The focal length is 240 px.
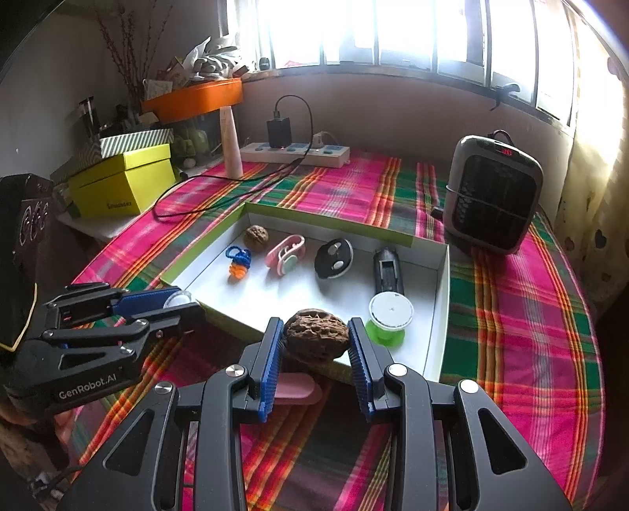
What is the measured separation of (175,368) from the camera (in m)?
0.170

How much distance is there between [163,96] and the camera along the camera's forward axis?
40.8 cm

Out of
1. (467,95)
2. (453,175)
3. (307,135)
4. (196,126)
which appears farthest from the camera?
(307,135)

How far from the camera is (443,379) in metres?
0.153

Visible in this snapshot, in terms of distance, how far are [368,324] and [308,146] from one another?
428mm

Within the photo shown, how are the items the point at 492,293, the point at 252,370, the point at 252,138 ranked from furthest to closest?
1. the point at 252,138
2. the point at 492,293
3. the point at 252,370

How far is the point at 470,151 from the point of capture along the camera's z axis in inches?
7.98

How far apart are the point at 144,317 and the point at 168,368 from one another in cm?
8.5

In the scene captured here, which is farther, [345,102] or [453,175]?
[345,102]

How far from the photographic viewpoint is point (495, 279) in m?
0.220

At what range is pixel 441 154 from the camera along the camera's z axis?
0.485m

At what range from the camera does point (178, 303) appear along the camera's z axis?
6.09 inches

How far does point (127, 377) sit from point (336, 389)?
0.446 feet

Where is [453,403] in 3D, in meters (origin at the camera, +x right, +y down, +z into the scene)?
(0.048, 0.048, 0.062)

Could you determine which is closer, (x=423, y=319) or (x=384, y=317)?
(x=384, y=317)

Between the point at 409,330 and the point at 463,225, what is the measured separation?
6.22 inches

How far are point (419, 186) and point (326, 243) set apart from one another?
25.2 cm

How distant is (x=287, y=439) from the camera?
5.19 inches

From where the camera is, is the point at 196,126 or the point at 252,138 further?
the point at 252,138

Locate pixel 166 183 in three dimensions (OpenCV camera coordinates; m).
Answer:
(-0.329, -0.181, 0.451)

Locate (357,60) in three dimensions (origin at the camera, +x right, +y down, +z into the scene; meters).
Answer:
(0.111, -0.503, 0.434)

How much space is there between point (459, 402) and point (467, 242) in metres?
0.266

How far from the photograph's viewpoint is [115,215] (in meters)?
0.389
